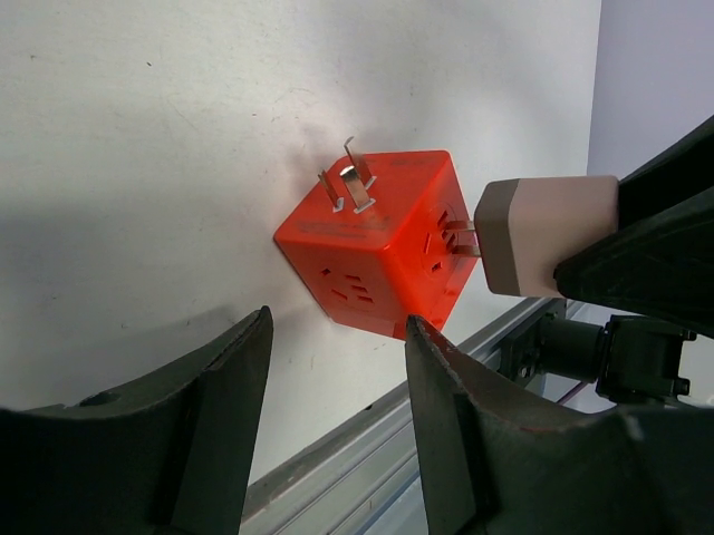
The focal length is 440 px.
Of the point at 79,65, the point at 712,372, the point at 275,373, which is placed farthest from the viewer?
the point at 712,372

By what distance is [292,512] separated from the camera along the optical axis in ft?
0.709

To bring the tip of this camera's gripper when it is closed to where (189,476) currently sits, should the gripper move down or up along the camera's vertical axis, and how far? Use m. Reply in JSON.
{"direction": "down", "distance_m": 0.020}

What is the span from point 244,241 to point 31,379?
83 mm

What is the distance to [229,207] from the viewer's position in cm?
16.7

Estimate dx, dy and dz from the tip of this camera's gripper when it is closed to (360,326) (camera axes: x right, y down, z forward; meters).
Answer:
(0.008, 0.008, 0.050)

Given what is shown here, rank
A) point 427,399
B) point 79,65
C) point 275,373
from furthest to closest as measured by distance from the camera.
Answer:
point 275,373, point 79,65, point 427,399

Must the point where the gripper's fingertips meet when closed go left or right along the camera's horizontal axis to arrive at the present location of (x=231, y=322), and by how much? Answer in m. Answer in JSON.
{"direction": "left", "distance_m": 0.044}

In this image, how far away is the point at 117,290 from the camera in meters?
0.139

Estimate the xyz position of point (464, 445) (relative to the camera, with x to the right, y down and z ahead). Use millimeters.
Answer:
(18, 28, 70)

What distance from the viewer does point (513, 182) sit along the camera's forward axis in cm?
15.7

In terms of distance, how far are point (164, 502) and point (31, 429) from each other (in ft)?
0.113

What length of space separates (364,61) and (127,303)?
158mm

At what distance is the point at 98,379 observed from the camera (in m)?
0.138

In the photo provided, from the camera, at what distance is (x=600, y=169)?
67.1 cm

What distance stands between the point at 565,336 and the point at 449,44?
0.320 m

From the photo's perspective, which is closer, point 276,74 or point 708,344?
point 276,74

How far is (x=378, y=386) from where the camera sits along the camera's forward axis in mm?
265

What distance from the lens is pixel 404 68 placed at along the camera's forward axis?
9.63 inches

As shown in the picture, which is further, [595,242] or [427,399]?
[595,242]

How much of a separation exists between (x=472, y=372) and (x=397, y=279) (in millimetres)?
68

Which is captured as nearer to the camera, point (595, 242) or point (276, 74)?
point (595, 242)

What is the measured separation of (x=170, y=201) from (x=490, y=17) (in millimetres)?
288

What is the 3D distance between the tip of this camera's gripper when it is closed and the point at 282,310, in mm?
54

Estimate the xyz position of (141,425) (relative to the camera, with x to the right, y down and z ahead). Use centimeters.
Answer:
(-3.0, 2.2, 6.1)

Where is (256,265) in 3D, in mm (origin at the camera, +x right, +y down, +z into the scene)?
(-41, -2, 181)

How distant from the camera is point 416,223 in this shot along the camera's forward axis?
16.0 centimetres
